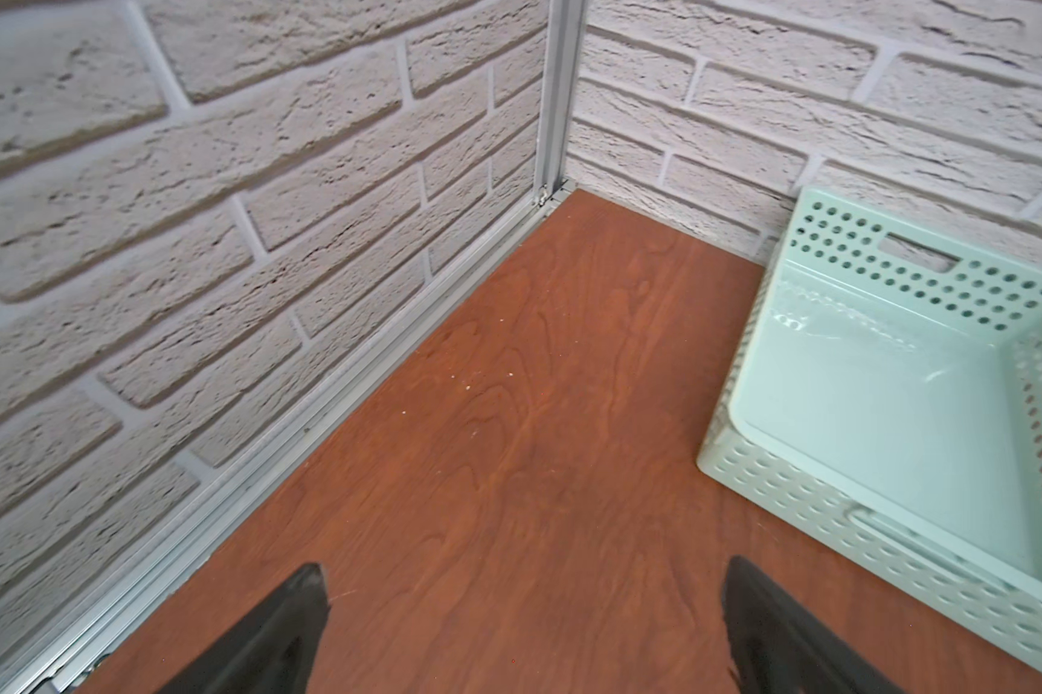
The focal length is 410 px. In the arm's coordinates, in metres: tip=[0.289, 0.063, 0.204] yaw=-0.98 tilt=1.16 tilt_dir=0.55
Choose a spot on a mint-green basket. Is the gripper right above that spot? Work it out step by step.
Mint-green basket: pixel (913, 426)
Where the gripper would land: (499, 645)
Offset right in the image: about 0.358 m
Offset up in the image: about 0.150 m
Image right, in the arm's axes = (cos(yaw), sin(yaw)) = (cos(-0.98), sin(-0.98)) = (0.557, -0.830)
Image up, in the arm's axes = (-sin(yaw), cos(yaw)) = (0.830, 0.557)
Move = offset right * image right + offset up * image up = 0.358 * (0.557, -0.830) + 0.150 * (0.830, 0.557) = (0.324, -0.214) m
Goal = tip + move = (0.289, 0.063) + (0.324, -0.214) = (0.613, -0.151) m
Distance to move = sqrt(0.324^2 + (-0.214)^2) = 0.388 m
Lined up (within 0.02 m)? 0.388 >= 0.02, so no
